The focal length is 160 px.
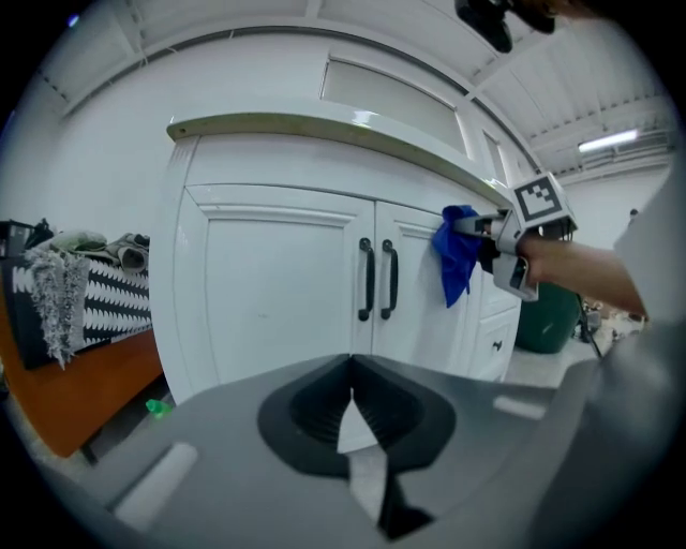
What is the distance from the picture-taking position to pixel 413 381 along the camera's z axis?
0.206 ft

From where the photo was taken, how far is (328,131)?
193 millimetres

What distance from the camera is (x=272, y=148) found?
0.188 metres

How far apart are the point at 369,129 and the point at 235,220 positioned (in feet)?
0.757

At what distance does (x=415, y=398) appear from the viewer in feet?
0.176

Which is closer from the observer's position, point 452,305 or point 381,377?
point 381,377

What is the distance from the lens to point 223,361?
0.180m

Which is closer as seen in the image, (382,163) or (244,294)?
(244,294)

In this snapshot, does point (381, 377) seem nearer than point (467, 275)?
Yes

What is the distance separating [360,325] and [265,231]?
19.0 cm

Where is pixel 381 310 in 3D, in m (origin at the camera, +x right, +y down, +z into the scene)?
(0.055, 0.057, 0.243)

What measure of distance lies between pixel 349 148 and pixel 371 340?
308 mm

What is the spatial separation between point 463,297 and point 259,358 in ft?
1.308

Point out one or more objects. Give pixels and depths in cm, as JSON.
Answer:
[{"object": "cloth", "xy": [458, 258], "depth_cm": 25.4}]

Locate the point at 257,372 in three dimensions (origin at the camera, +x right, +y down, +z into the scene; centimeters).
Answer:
(-12.7, 14.3, 19.5)

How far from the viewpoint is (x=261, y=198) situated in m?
0.190

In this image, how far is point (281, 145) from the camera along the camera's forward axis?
0.191 metres

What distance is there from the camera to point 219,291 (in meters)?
0.181
